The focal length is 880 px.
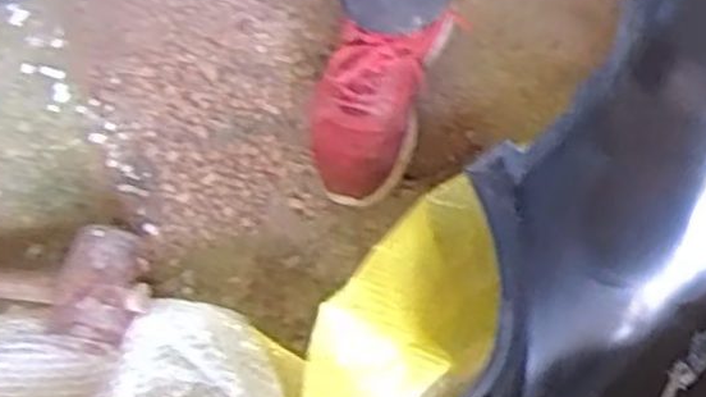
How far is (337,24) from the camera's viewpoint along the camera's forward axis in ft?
3.342

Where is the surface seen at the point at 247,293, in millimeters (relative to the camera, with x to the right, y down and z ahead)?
(-105, 97, 917)

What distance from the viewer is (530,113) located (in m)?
0.948

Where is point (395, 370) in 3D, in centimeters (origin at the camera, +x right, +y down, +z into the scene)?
(3.5, 13.9, 70.7)

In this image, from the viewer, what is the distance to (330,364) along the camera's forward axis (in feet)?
2.382

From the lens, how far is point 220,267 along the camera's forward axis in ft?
3.070

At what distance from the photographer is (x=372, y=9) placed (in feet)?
2.782

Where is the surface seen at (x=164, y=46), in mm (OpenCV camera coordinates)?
(-210, -172, 1039)

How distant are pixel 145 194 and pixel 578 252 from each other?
0.467 metres

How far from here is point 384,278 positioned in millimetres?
750

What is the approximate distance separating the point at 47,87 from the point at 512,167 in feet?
1.818

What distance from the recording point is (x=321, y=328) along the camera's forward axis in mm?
727

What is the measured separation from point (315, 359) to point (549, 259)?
0.224 m

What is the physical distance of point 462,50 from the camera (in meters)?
0.966

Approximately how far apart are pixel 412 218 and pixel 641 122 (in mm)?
230

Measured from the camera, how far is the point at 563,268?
771mm

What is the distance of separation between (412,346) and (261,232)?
0.277 metres

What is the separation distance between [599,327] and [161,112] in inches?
20.87
